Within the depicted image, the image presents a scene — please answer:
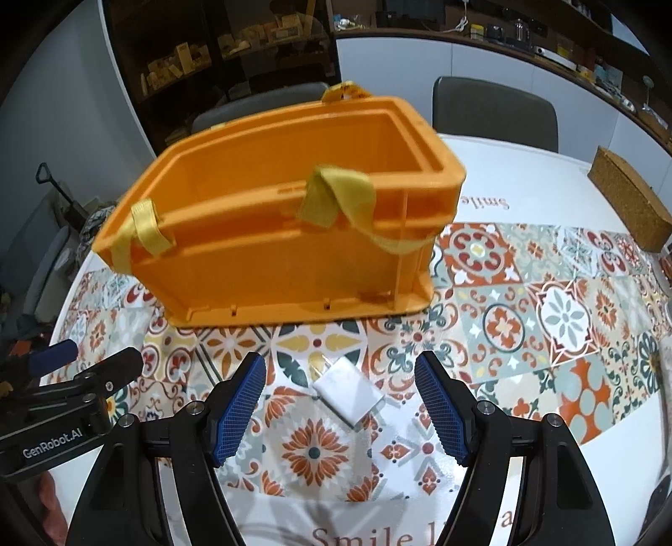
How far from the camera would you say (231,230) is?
0.15 metres

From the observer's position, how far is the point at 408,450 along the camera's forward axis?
0.567 ft

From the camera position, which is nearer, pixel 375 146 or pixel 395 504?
pixel 395 504

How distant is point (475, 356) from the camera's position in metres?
0.21

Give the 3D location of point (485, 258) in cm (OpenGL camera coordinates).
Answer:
(17.0, 3.6, -26.7)

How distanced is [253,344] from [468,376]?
8.07 inches

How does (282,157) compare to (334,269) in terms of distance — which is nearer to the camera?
(334,269)

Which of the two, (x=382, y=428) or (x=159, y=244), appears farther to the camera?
(x=382, y=428)

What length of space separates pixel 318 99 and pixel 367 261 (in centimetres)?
50.7

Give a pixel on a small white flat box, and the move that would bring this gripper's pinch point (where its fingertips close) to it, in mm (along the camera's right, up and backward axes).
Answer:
(351, 397), offset (7, -45, -54)

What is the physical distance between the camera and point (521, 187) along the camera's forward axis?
343 mm

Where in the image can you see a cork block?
(630, 206)

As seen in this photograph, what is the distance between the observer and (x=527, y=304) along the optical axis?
227 millimetres

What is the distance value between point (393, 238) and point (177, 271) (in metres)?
0.17

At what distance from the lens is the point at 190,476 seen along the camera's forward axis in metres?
0.05

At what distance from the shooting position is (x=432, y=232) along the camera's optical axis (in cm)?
15.4

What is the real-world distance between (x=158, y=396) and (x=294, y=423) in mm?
162

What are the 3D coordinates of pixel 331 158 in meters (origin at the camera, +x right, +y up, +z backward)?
(-0.010, 0.155, -0.279)

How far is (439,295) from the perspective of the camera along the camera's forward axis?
0.814 feet
